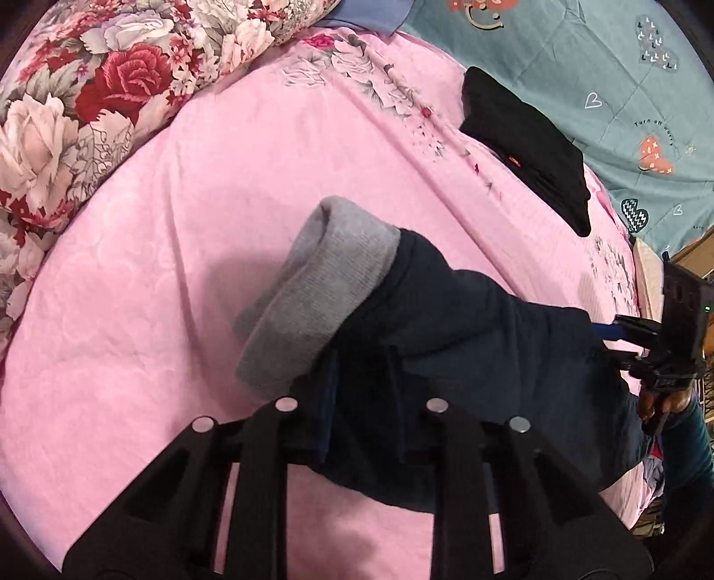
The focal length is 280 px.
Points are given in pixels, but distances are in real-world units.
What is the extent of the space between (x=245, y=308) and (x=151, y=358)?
0.06 m

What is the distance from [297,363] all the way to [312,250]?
0.05 m

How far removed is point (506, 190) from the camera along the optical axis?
0.931 ft

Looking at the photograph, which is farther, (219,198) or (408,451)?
(219,198)

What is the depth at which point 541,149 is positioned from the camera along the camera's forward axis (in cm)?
31.1

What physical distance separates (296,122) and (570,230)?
1.347 feet

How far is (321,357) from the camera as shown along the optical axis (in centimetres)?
10.8

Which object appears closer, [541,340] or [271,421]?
[271,421]

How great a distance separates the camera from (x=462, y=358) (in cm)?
13.2

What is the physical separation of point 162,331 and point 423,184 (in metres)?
0.23

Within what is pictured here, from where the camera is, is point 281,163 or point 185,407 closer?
point 185,407

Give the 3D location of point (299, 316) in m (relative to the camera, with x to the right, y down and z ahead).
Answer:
(-0.023, 0.013, 0.107)

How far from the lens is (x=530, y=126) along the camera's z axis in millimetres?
319

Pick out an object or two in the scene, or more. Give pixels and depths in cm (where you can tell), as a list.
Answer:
- grey waistband (321, 286): 10.7 cm
- teal quilt (603, 67)
- pink bedspread (179, 223): 13.9 cm
- floral pillow (89, 89)
- folded black garment (527, 143): 30.2 cm

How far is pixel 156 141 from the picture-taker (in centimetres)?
14.7

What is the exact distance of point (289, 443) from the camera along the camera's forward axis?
6.6 cm

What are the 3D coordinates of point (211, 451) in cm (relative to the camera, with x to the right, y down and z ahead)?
(-4.0, 4.6, 5.8)

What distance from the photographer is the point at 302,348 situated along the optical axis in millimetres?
108
